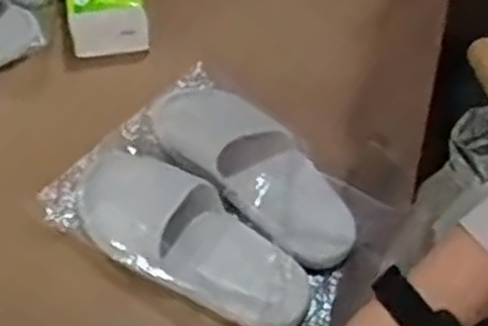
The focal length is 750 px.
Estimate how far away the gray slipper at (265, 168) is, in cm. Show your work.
Opposite edges: (168, 94), (352, 249)
Physical size across the line of sight ≈ 26.5 cm
Size in the image = √((352 - 168)² + (249 - 94)²) = 241 px
Distance from the camera = focal length · physical size / size in the image = 750 · 26.5 / 241 = 82.5 cm
